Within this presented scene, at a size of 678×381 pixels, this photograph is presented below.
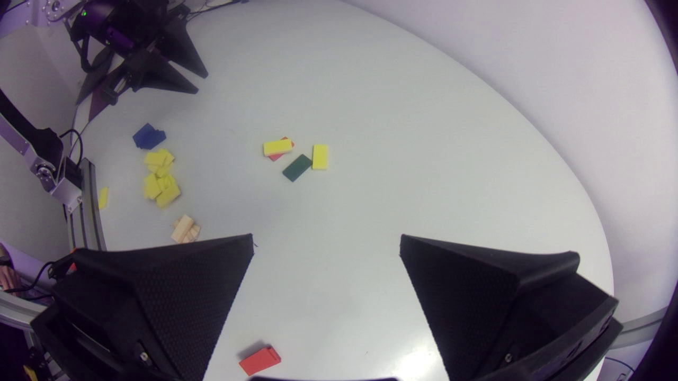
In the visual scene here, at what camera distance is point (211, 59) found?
0.494m

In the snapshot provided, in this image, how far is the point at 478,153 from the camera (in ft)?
1.224

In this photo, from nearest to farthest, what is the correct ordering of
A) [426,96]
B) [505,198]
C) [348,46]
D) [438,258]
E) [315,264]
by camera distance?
[438,258]
[315,264]
[505,198]
[426,96]
[348,46]

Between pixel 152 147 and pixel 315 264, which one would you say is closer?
pixel 315 264

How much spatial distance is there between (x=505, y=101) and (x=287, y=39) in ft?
1.844

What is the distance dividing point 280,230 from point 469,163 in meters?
0.317

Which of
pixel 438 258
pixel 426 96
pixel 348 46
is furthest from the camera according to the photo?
pixel 348 46

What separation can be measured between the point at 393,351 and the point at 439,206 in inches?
8.24

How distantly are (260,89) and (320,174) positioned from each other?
0.222m

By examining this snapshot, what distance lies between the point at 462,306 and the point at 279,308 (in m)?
0.248

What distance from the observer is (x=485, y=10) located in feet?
1.230

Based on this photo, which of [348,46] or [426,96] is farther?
[348,46]

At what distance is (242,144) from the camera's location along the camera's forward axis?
1.208ft

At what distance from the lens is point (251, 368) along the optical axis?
0.666 feet

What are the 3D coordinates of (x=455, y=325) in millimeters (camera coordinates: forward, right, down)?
(63, 43, 50)

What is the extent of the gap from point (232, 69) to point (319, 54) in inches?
7.71

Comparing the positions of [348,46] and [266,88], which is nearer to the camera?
[266,88]

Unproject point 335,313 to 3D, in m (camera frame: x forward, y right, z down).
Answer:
(0.256, 0.007, 0.159)

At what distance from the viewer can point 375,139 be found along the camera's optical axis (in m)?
0.377

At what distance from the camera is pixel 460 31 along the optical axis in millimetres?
467

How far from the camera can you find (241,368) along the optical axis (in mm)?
213

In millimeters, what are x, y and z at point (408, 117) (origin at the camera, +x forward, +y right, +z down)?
(404, 138, -109)

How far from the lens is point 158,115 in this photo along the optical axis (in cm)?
40.5
